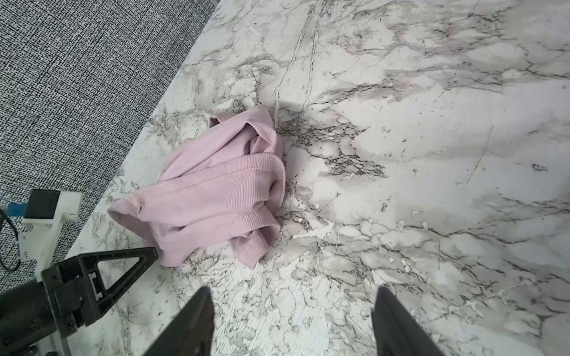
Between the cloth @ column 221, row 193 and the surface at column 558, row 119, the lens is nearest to the surface at column 558, row 119.
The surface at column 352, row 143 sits 29.0 cm from the camera.
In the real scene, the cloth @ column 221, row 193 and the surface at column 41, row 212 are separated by 20.1 cm, point to point.
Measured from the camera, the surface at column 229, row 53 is 51.3 cm away.
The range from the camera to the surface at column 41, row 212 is 31.1 cm.
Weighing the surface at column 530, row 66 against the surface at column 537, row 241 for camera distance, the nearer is the surface at column 537, row 241.
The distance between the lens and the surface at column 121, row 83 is 61.3 cm.
